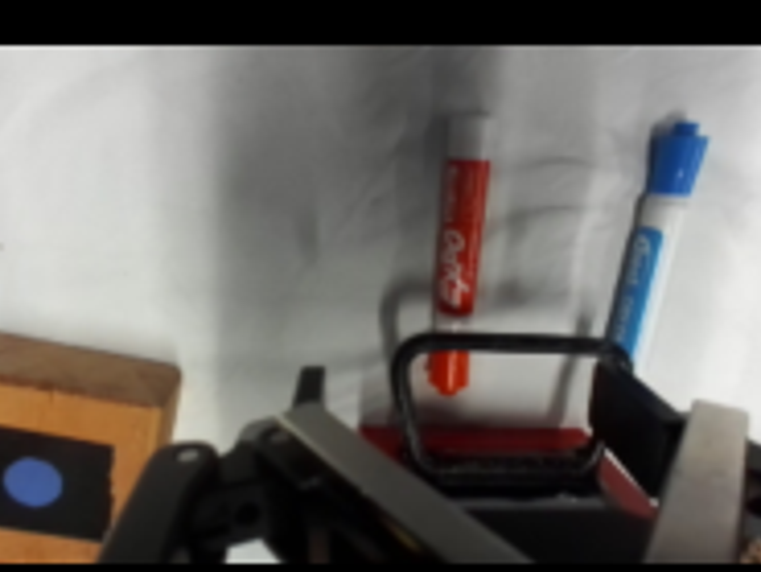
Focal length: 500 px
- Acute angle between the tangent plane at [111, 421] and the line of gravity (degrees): 89
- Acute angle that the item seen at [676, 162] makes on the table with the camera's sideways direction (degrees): 83
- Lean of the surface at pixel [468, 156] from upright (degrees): 77
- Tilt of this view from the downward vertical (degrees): 16
